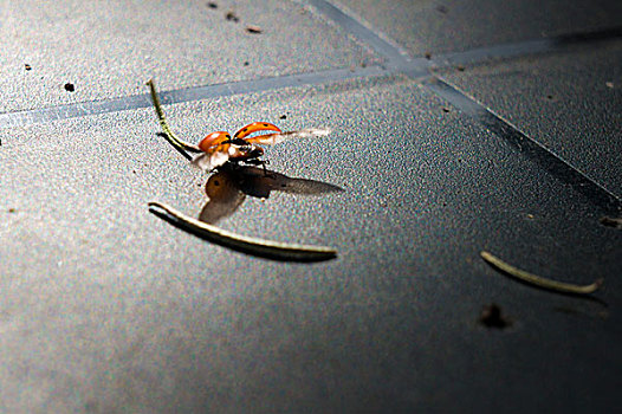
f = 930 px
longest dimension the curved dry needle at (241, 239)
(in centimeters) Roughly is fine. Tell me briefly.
Looks like 2 centimeters.
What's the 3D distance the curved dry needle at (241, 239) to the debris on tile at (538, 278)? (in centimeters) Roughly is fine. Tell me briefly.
Around 3 centimeters, point to point.
